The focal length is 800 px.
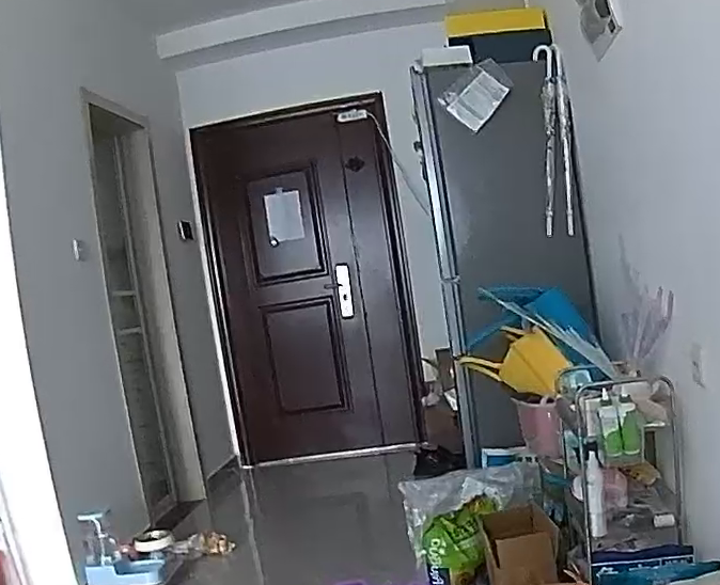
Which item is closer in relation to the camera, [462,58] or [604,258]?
[604,258]

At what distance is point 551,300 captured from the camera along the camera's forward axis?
8.128 feet

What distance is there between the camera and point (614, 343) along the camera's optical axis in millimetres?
2531

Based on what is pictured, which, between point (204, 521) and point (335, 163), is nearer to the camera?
point (204, 521)

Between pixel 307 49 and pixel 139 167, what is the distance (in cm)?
129.6

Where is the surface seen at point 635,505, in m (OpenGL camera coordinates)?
(0.688, -0.510, -1.847)

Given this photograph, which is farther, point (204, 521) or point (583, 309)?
point (204, 521)

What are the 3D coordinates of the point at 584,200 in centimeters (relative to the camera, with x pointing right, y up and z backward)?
(81.6, 36.4, -285.7)

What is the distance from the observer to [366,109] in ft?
15.403

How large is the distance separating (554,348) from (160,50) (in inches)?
125.60

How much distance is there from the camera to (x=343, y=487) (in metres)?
3.992

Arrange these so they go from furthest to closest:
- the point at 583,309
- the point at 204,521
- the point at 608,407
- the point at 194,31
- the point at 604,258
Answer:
the point at 194,31 > the point at 204,521 > the point at 583,309 > the point at 604,258 > the point at 608,407

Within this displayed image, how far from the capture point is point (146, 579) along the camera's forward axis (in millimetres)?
2656

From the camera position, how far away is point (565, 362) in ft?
7.690

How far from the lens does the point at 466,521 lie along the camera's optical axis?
2.406 metres

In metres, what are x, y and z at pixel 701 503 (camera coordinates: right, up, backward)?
(0.788, -0.456, -1.664)

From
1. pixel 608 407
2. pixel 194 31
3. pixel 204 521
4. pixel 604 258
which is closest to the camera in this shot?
pixel 608 407

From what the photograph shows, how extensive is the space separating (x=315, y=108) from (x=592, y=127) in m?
2.498

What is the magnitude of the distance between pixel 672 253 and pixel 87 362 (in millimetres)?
2292

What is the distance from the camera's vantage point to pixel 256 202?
4777mm

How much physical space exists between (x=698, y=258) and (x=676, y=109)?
0.331 meters

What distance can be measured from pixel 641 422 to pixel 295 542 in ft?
6.007

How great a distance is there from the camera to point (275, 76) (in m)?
4.711
